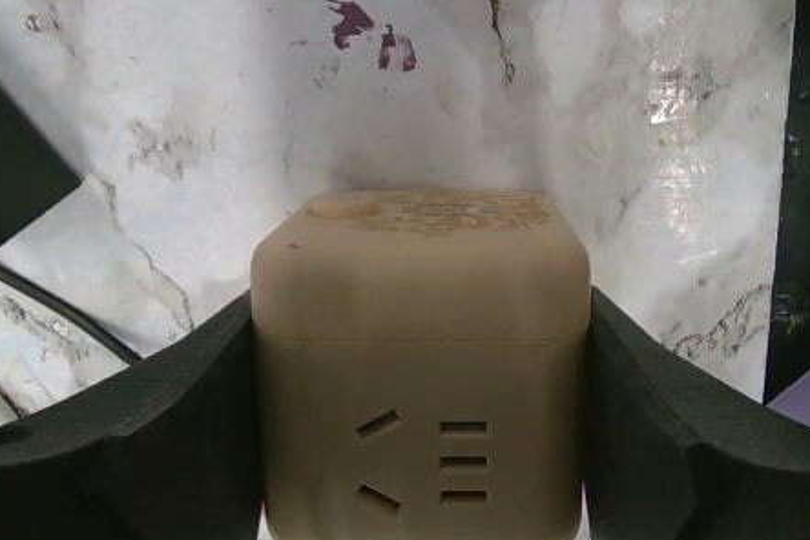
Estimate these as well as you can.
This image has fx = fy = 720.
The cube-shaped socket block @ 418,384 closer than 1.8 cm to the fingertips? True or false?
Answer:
False.
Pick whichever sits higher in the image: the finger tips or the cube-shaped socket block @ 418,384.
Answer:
The finger tips.
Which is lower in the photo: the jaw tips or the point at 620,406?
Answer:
The point at 620,406.
